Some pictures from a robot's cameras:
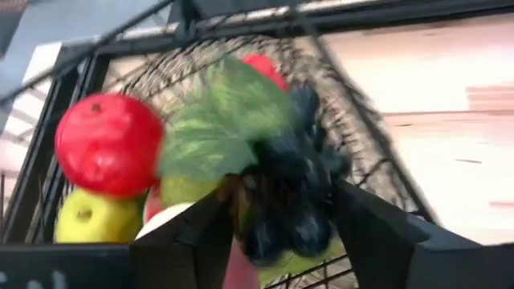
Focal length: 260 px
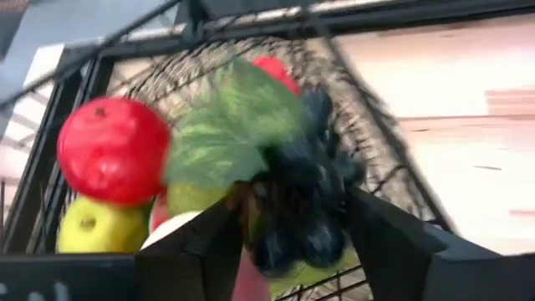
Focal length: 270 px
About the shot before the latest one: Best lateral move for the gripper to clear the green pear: right.
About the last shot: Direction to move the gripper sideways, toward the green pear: left.
